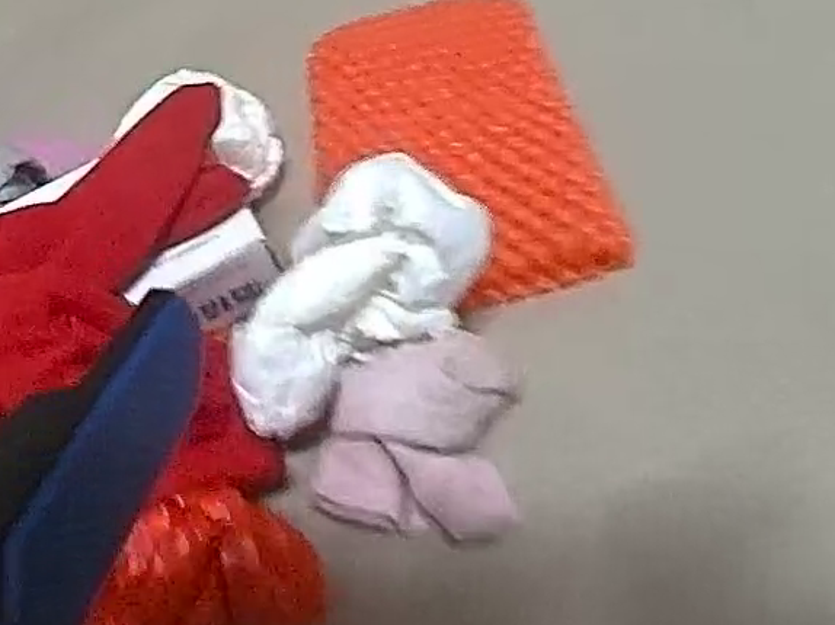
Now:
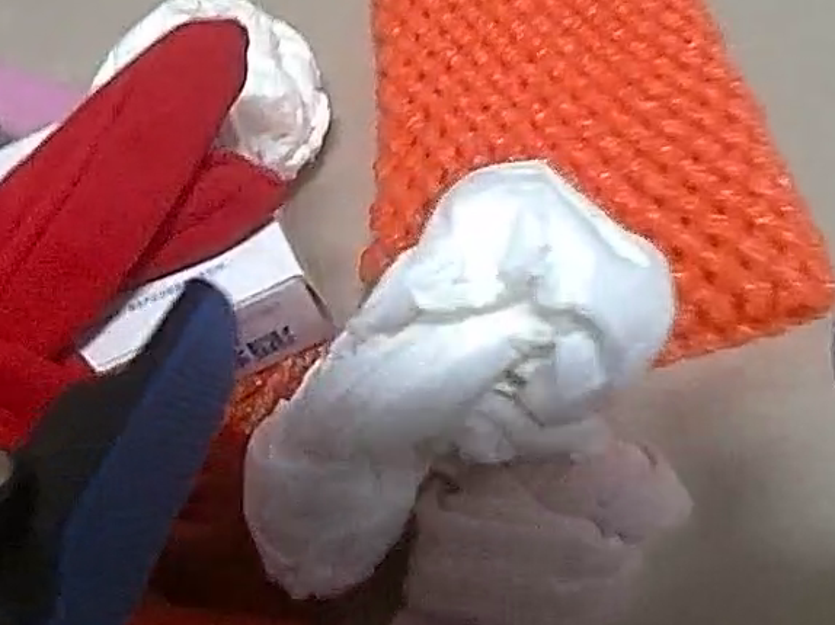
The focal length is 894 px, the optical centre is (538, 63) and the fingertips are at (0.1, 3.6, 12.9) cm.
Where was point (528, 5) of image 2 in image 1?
[419, 67]
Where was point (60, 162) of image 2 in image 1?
[102, 178]
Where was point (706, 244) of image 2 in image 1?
[536, 216]
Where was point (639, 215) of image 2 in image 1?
[490, 199]
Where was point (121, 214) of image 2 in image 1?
[147, 207]
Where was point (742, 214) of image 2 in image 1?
[561, 195]
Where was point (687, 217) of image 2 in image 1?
[524, 200]
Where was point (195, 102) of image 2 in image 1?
[188, 137]
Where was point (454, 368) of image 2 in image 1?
[353, 274]
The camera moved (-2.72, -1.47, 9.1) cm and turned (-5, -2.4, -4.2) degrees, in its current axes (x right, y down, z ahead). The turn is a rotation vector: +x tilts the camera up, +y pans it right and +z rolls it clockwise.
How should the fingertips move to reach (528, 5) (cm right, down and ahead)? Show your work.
Match in image 1: (419, 67)
Lens distortion: small
Without the rotation = (419, 67) rotated by (5, 2.4, 4.2) degrees = (459, -18)
Parallax in x = 459 - 528 = -69 px
Pixels from centre = 459 - 538 = -79 px
Depth = (focal length × move right - pixels from centre × move ahead) / parallax = (894 × (-2.72) - (-79) × 9.1) / (-69) = (-2431.68 - (-718.9)) / (-69) = -1712.78 / (-69) = 24.8 cm
Right of the camera = (x - centre x) × depth / focal length = (528 - 538) × 24.8 / 894 = -0.3 cm
Down from the camera = (y - centre y) × depth / focal length = (5 - 63) × 24.8 / 894 = -1.6 cm
Offset = (right, down, depth) - fingertips = (-0.3, -1.6, 24.8) - (0.1, 3.6, 12.9) = (-0.4, -5.2, 11.9) cm
Would closing now pinch that exact spot? no
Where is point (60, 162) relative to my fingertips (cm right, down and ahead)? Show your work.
Match in image 1: (102, 178)
Lens distortion: large, but it has little effect on this depth
Without the rotation = (102, 178) rotated by (5, 2.4, 4.2) degrees = (146, 68)
Parallax in y = 68 - 162 = -94 px
Pixels from centre = 68 - 63 = 5 px
Depth = (focal length × move down - pixels from centre × move ahead) / parallax = (894 × (-1.47) - 5 × 9.1) / (-94) = (-1314.18 - 45.5) / (-94) = -1359.68 / (-94) = 14.5 cm
Right of the camera ≈ -8.7 cm
Down from the camera ≈ 1.8 cm
Offset = (right, down, depth) - fingertips = (-8.7, 1.8, 14.5) - (0.1, 3.6, 12.9) = (-8.8, -1.8, 1.6) cm
Would closing now pinch that exact spot? no
